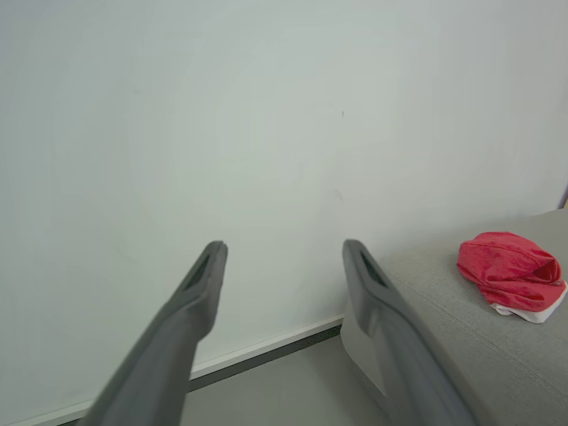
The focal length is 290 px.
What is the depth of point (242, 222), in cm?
54.3
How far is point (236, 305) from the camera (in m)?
0.619
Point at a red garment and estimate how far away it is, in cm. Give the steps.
Position in the image: (510, 276)
Edges: (484, 297), (537, 246)
Span in the image = √((537 − 484)² + (297 − 246)²) = 74 px
Physical span ≈ 11.7 cm
Depth = focal length × physical span ÷ span in the image = 290 × 11.7 ÷ 74 = 45.9 cm
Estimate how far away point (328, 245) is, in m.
0.683
